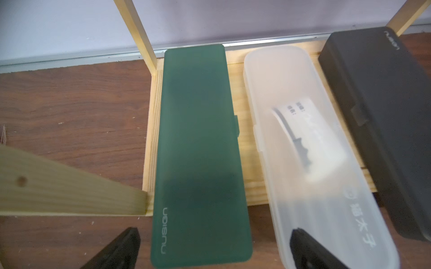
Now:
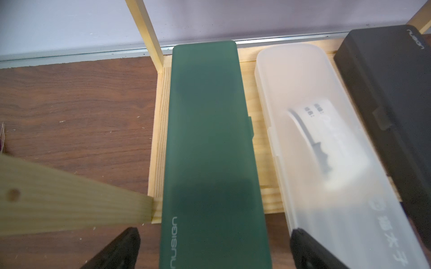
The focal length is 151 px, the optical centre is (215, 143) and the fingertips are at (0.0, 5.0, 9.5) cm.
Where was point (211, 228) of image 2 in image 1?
[198, 217]
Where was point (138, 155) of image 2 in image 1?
[134, 154]
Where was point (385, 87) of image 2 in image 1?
[361, 86]
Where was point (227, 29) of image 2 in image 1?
[219, 32]
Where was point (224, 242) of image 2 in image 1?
[209, 230]
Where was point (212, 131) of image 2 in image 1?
[201, 130]
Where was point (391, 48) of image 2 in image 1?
[368, 50]
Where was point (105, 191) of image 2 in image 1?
[101, 184]
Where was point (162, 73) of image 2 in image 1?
[155, 75]
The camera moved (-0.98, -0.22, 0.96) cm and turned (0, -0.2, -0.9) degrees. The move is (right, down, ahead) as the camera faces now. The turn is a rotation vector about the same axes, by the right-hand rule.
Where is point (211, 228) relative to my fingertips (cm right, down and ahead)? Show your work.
In image 1: (198, 217)
Lens distortion: small
With the camera's turn undone = (198, 217) rotated by (0, 0.2, 0.9) degrees = (197, 217)
Shift in x = 197 − 211 = -14 px
Pixels from centre = 197 − 215 = -18 px
Depth = (focal length × move right − pixels from centre × move ahead) / shift = (151 × (-0.98) − (-18) × 0.96) / (-14) = (-147.98 − (-17.28)) / (-14) = -130.7 / (-14) = 9.3 cm
Right of the camera ≈ -0.2 cm
Down from the camera ≈ 4.9 cm
From the fingertips = (right, down, depth) − fingertips = (-0.2, 4.9, 9.3) − (0.0, 5.0, 9.5) = (-0.2, -0.1, -0.2) cm
Would closing now pinch that exact spot? yes
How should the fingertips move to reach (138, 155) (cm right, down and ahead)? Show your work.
In image 1: (134, 154)
Lens distortion: small
With the camera's turn undone = (134, 154) rotated by (0, 0.2, 0.9) degrees = (135, 153)
Shift in x = 135 − 138 = -3 px, too small to triangulate
Estimated depth ≈ 17.2 cm
Right of the camera = (x − centre x) × depth / focal length = (138 − 215) × 17.2 / 151 = -8.8 cm
Down from the camera = (y − centre y) × depth / focal length = (155 − 143) × 17.2 / 151 = 1.4 cm
From the fingertips = (right, down, depth) − fingertips = (-8.8, 1.4, 17.2) − (0.0, 5.0, 9.5) = (-8.8, -3.6, 7.7) cm
Would closing now pinch that exact spot? no
